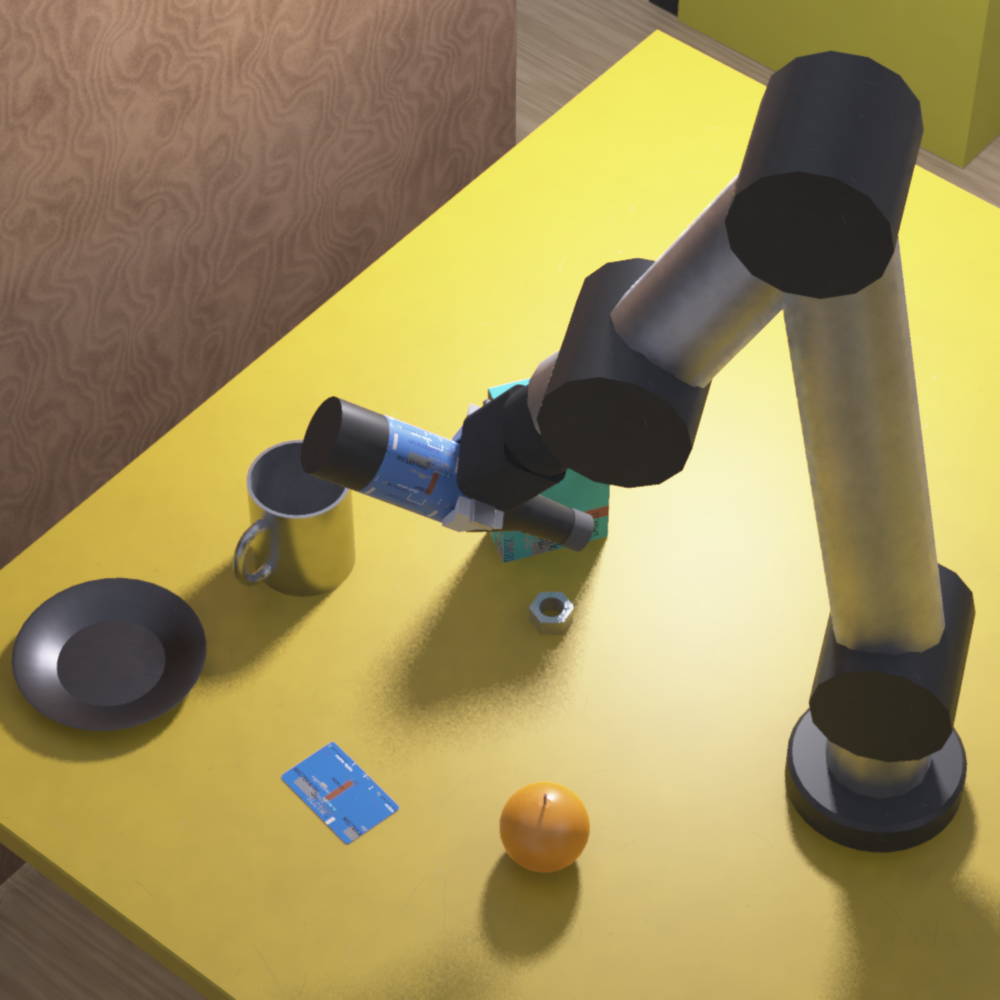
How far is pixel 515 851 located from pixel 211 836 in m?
0.24

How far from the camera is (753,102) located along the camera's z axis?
2905 millimetres

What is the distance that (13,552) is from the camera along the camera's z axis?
9.439ft

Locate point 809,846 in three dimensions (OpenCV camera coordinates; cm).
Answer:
(24.1, 27.0, 233.5)

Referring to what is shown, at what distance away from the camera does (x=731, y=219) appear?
188.3 cm

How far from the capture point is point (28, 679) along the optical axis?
7.955 ft

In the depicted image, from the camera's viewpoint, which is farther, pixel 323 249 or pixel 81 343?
pixel 323 249

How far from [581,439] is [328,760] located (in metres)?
0.48

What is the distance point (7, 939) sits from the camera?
10.271 feet

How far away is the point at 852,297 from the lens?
193.6cm

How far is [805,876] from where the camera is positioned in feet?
7.60

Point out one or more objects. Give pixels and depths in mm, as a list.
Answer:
- mug (290, 537): 2443 mm
- bottle (416, 471): 2187 mm

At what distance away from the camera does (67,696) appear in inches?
95.45

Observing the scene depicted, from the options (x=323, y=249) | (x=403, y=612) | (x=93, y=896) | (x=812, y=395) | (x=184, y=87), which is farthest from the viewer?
(x=323, y=249)

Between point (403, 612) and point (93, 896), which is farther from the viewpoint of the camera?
point (403, 612)

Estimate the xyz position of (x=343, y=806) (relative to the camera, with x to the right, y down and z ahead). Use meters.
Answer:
(-0.123, 0.241, 2.359)

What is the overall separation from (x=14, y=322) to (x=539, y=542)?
538mm

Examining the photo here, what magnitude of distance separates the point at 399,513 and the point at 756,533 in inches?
11.99
